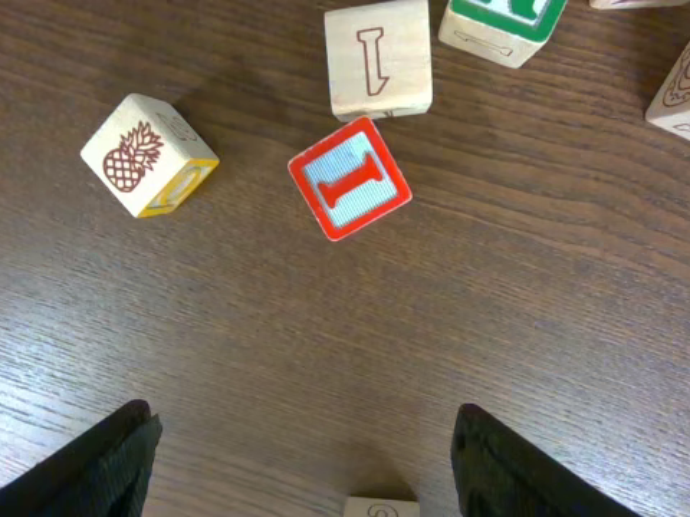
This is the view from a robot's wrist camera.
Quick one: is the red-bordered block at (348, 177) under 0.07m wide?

yes

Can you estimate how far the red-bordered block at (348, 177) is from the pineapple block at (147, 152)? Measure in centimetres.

approx. 6.8cm

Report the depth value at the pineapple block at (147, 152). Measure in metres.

approx. 0.157m

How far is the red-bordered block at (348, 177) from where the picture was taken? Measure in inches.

approx. 5.7in

